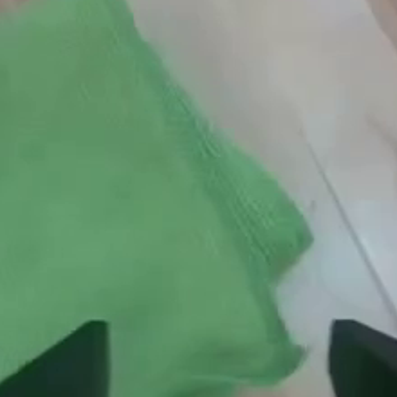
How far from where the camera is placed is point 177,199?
0.633 ft

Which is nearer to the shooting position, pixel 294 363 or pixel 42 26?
pixel 294 363

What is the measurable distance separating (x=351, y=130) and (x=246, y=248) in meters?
0.058

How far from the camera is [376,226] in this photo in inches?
7.80

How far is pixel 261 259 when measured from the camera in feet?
0.608

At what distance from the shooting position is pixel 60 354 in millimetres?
86

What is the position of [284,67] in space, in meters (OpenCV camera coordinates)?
(0.030, -0.046, 0.213)

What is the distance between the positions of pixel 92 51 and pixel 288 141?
7.6 centimetres

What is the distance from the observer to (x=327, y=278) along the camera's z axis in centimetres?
19.2

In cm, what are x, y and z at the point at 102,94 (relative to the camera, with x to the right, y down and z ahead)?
(-3.4, -3.6, 20.5)

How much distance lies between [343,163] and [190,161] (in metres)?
0.053

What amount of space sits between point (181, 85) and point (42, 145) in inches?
2.07

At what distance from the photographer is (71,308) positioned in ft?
0.599

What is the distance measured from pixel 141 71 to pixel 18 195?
6.0 centimetres

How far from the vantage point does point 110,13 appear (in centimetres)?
21.4

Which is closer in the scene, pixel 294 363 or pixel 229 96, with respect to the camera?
pixel 294 363

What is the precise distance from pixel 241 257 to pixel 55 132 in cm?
7.6

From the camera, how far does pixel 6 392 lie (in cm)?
7.2

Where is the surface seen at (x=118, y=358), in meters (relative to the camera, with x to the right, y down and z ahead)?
(-0.025, 0.049, 0.176)

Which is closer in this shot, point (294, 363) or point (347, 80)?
point (294, 363)

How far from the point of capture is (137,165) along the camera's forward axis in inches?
7.75
